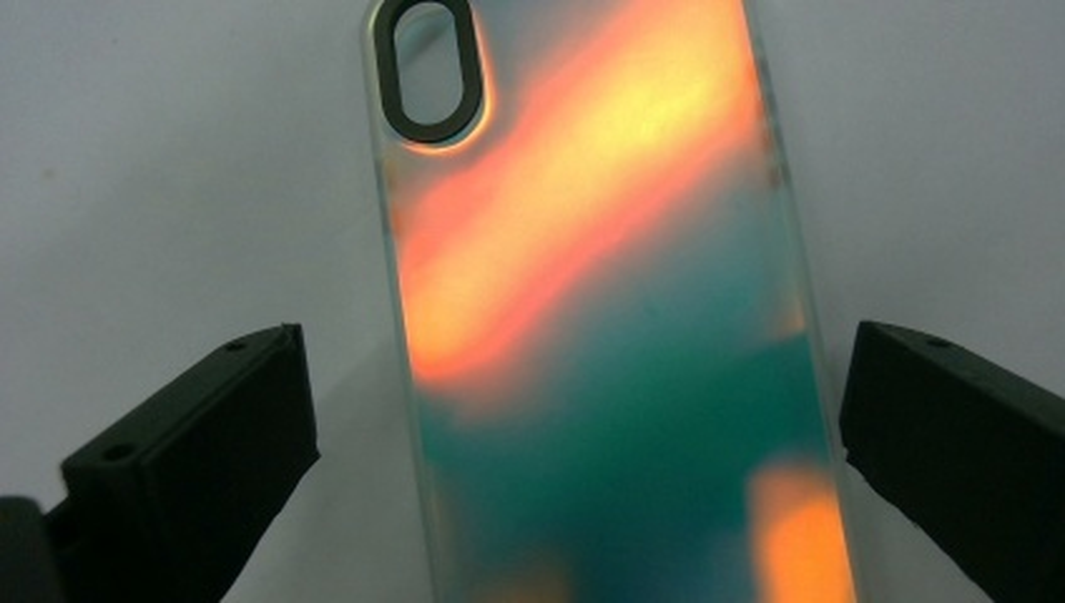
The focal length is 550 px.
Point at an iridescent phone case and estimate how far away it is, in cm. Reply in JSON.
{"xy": [624, 445], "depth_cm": 9.4}
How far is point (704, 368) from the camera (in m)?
0.11
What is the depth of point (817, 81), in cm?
10.9
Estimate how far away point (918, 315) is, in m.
0.10
